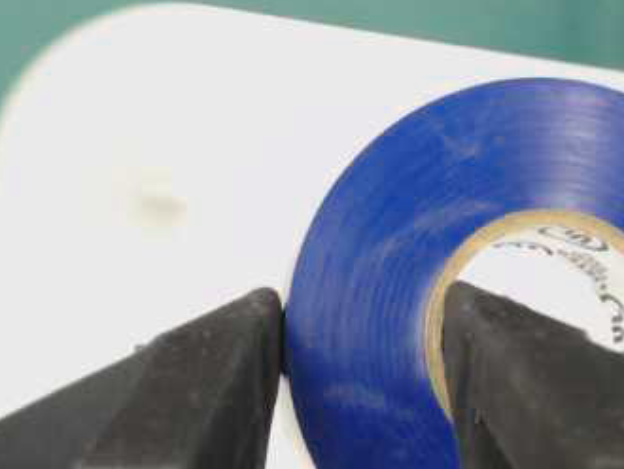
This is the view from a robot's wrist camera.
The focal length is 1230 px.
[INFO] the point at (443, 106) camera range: 0.164 m.
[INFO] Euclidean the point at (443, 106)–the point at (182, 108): 0.084 m.
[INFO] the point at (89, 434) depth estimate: 0.096 m.
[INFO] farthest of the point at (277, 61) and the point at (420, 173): The point at (277, 61).
